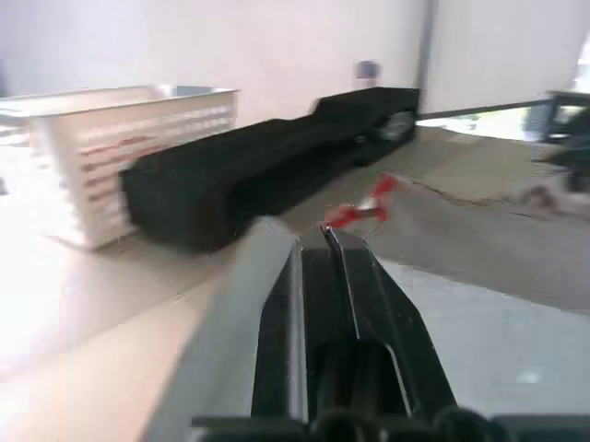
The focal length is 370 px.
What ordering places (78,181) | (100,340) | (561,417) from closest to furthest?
(561,417) → (100,340) → (78,181)

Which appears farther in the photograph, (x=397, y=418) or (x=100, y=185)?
(x=100, y=185)

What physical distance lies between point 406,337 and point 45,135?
13.39 inches

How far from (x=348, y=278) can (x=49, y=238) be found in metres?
0.390

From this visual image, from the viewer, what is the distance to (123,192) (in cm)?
35.4

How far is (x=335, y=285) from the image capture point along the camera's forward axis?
2.65 inches

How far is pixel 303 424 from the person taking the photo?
55mm

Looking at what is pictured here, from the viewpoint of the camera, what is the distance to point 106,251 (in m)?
0.341

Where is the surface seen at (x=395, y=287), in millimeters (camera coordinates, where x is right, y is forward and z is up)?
(19, 68, -12)

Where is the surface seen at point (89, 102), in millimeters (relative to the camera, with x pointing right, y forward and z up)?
(-252, 449, 148)

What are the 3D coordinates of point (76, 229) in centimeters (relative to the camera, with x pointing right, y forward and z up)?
(-20.4, 34.1, -0.8)

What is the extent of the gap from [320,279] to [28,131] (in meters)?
0.348

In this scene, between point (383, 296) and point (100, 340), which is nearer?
point (383, 296)

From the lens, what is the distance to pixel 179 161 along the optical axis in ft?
1.099

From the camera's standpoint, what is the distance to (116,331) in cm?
24.3

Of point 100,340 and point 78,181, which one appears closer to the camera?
point 100,340

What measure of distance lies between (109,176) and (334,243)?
321mm

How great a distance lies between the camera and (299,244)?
81 mm

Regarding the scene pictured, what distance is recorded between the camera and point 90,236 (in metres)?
0.343

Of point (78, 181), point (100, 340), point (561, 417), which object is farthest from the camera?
point (78, 181)

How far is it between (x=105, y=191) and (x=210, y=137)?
127mm

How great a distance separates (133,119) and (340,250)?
32.0 cm

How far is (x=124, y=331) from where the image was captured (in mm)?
244
